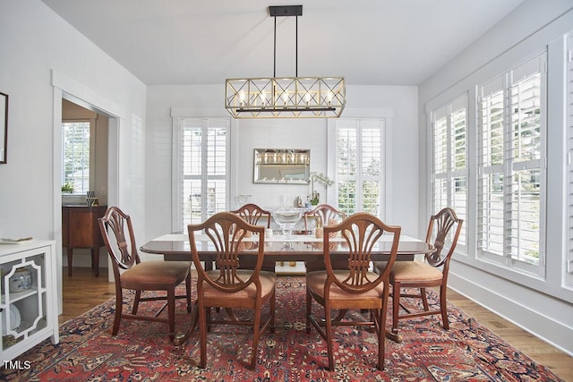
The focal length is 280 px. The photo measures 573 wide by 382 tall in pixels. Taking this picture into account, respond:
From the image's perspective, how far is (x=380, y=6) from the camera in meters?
2.41

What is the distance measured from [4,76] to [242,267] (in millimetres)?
2234

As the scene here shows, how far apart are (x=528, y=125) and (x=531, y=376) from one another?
1855mm

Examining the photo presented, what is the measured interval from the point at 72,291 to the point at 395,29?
4444 mm

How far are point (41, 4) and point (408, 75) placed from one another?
160 inches

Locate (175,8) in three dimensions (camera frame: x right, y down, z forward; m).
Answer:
(-0.98, -1.61, 2.44)

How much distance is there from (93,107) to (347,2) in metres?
2.83

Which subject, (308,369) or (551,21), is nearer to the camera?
(308,369)

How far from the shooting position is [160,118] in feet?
13.8

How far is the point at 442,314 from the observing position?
221 cm

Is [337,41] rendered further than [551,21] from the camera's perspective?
Yes

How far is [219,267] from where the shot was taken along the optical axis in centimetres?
175

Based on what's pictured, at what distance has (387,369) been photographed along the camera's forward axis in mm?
1704

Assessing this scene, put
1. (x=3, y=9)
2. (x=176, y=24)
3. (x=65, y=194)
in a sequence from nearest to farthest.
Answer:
(x=3, y=9)
(x=176, y=24)
(x=65, y=194)

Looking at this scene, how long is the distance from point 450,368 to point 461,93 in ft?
9.32

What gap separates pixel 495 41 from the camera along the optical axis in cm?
269

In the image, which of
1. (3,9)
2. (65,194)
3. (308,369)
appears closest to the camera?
(308,369)

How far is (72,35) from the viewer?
2717mm

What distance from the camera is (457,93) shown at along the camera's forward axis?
3.25 meters

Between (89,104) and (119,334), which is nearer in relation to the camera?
(119,334)

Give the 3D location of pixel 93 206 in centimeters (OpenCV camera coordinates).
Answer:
(-258, 20, 369)

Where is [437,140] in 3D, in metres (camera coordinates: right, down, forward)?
(2.03, -0.67, 3.72)

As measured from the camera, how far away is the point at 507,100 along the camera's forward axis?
99.0 inches
